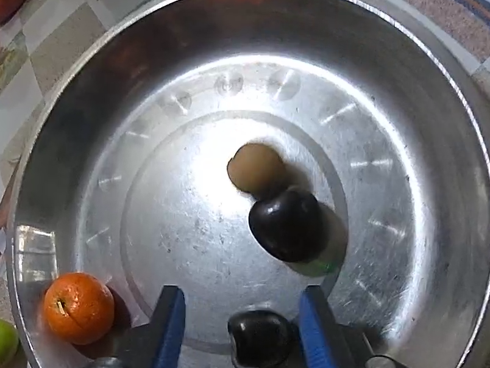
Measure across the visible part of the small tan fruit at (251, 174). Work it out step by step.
Actual size ≈ 2.3 cm
Edge pixels: (234, 186), (281, 156)
Size in pixels = sqrt((281 - 234)^2 + (186 - 156)^2) = 56 px
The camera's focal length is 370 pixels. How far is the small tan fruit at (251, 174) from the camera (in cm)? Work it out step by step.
Depth = focal length * actual size / size in pixels = 370 * 2.3 / 56 = 15.2 cm
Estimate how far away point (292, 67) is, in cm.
16.8
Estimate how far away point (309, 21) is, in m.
0.151
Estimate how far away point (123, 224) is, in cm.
18.8
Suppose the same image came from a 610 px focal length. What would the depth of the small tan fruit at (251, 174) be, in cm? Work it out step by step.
Depth = focal length * actual size / size in pixels = 610 * 2.3 / 56 = 25.1 cm
